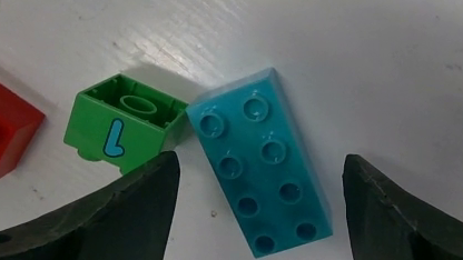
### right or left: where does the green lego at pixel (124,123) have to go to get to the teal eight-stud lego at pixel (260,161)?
Right.

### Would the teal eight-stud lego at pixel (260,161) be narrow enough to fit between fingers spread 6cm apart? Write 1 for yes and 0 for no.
1

